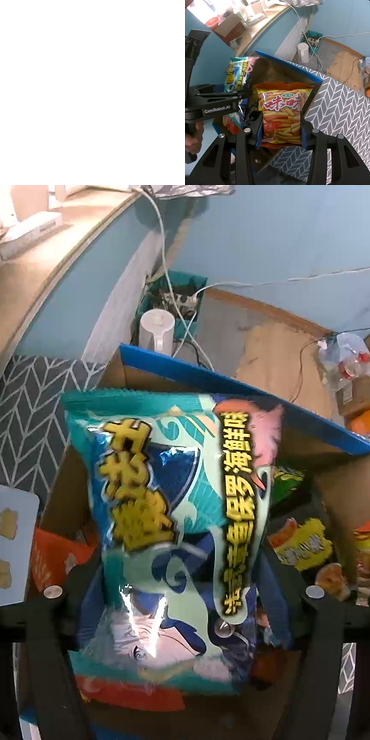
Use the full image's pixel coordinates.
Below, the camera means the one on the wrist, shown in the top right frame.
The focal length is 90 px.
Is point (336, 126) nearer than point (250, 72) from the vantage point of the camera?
No

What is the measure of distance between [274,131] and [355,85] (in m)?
1.194

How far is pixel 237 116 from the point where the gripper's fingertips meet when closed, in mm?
106

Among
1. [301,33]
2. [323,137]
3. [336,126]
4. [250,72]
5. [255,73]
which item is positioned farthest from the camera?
[301,33]

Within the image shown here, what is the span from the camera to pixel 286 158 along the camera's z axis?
0.793 feet

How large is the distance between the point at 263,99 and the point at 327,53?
1256 mm

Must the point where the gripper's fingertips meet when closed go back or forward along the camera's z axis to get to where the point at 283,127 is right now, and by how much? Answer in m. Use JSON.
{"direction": "back", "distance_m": 0.040}

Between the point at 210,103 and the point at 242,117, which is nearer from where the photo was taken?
the point at 210,103

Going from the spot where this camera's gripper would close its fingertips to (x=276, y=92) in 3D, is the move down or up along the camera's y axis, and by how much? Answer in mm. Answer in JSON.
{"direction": "up", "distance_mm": 36}

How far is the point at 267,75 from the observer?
341 millimetres

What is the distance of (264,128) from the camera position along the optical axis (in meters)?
0.091

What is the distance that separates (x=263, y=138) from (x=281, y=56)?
32.72 inches

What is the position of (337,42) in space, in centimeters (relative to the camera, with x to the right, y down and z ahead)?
(86.5, -73.9, 89.6)

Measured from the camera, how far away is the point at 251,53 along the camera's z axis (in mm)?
405

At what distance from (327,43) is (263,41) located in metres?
1.069

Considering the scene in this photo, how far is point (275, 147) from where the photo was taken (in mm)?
90

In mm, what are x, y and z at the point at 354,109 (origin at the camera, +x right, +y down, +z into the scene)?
(265, 60, 211)

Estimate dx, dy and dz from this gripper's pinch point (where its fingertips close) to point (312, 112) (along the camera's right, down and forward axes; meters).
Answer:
(0.105, 0.028, 0.131)

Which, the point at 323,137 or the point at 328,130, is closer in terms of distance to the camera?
the point at 323,137

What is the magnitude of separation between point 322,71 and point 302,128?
106.4cm

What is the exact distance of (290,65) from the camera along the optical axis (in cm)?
20.5

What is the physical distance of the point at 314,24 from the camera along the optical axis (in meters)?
0.849

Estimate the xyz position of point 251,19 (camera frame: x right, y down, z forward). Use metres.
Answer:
(-0.192, -0.506, 0.435)

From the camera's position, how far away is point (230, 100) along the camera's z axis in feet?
0.330

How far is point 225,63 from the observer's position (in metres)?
0.368

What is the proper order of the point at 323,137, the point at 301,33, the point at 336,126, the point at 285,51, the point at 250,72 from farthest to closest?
the point at 301,33 → the point at 285,51 → the point at 336,126 → the point at 250,72 → the point at 323,137

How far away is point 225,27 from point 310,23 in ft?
3.168
